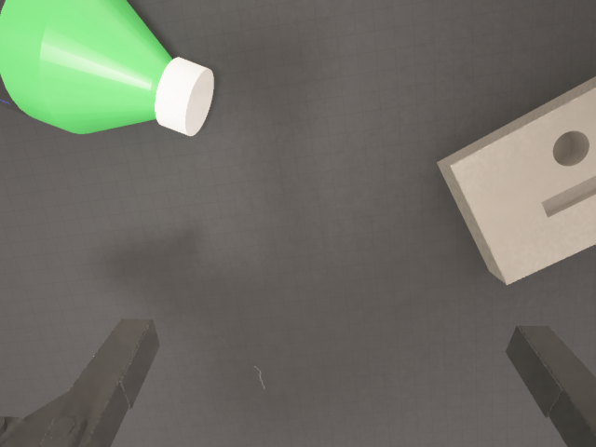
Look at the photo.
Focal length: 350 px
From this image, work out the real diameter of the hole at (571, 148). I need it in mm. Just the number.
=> 16
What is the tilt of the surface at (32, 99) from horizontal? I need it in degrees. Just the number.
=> 40
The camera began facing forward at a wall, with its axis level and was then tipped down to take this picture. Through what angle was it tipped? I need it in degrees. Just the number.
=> 75
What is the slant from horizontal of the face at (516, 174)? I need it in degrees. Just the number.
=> 0
